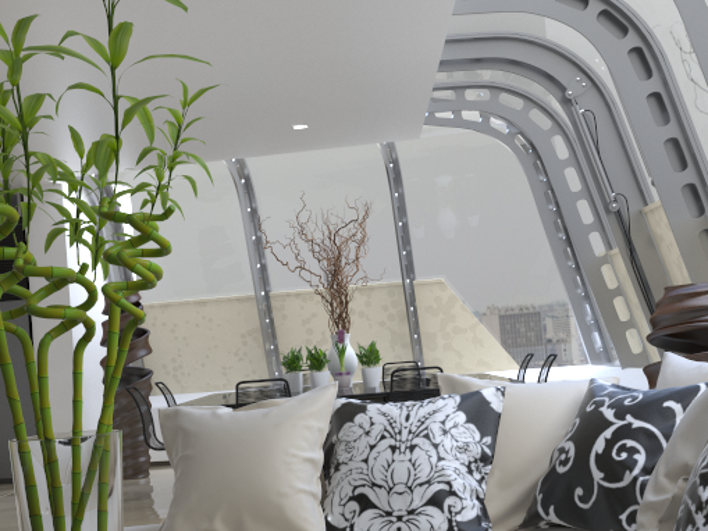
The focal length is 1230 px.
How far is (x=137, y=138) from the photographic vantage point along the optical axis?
1014 cm

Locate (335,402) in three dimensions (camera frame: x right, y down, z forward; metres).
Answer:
(-0.06, 0.43, 3.90)

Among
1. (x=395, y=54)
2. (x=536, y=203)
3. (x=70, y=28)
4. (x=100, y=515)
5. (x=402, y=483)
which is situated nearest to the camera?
(x=100, y=515)

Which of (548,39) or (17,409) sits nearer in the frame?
(17,409)

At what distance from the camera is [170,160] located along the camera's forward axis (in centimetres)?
225

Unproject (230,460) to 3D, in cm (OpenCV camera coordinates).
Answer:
(-36, 58, 364)

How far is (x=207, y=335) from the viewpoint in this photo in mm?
13224

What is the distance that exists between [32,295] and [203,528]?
1.55m

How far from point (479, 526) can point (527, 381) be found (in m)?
8.67

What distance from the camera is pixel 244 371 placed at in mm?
13236

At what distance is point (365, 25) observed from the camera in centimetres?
712

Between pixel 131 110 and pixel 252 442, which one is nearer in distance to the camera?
pixel 131 110

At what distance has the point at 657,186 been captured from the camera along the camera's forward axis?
7.40m

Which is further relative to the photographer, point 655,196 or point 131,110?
point 655,196

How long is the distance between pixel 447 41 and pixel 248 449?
5812mm

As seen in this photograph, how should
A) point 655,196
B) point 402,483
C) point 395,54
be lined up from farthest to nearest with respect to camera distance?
point 655,196 > point 395,54 > point 402,483

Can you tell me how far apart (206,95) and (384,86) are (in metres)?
1.25

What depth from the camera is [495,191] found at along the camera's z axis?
482 inches

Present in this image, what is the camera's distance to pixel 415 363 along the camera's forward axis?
41.1 feet

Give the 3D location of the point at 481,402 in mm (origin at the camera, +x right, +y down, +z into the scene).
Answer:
(393, 420, 3753)

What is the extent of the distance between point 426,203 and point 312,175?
119 centimetres

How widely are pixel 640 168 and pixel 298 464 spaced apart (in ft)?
18.8

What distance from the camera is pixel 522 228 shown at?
40.3 ft
